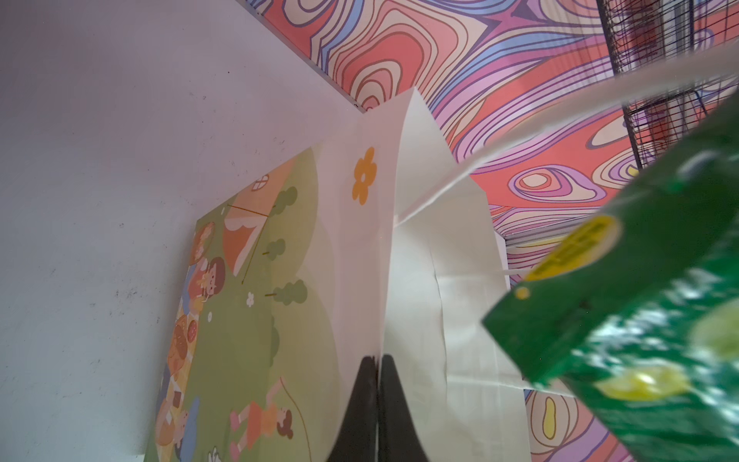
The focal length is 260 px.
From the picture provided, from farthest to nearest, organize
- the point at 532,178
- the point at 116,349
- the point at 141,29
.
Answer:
the point at 532,178 > the point at 141,29 > the point at 116,349

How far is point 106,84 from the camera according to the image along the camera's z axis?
10.53 inches

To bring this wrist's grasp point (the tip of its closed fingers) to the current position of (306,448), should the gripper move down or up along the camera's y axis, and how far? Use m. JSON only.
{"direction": "down", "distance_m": 0.040}

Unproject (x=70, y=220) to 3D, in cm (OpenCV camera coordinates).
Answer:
(-26.7, -0.5, 22.8)

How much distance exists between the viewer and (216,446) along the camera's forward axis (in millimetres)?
153

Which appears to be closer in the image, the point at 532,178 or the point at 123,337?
the point at 123,337

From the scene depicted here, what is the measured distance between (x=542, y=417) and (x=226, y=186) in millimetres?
966

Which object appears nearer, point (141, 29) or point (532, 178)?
point (141, 29)

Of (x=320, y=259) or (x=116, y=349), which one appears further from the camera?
(x=116, y=349)

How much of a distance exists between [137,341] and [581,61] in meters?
0.738

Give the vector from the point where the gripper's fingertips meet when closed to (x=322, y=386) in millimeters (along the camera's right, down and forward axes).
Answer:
(-22, 16, 22)

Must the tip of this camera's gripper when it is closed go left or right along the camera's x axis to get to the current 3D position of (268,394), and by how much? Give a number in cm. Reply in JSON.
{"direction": "left", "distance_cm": 5.4}

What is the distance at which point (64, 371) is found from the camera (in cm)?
20.7

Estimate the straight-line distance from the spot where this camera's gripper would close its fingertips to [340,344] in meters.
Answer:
0.025

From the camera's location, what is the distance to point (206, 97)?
334 millimetres

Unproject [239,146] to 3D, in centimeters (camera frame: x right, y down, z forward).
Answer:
(-17.9, -10.3, 34.9)

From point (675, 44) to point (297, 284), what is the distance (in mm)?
624

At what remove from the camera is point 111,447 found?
21.3 cm

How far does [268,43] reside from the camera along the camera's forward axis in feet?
1.391

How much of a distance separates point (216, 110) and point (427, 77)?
1.263 ft

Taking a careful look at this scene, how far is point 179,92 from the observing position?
31.4 centimetres

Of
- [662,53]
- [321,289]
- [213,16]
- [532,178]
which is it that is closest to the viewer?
[321,289]

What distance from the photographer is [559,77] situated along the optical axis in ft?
1.612

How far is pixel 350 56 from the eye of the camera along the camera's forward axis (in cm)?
49.4

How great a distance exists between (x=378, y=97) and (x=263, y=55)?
239 mm

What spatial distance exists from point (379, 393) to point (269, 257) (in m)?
0.118

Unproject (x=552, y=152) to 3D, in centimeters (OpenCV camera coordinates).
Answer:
(44.6, -17.4, 64.1)
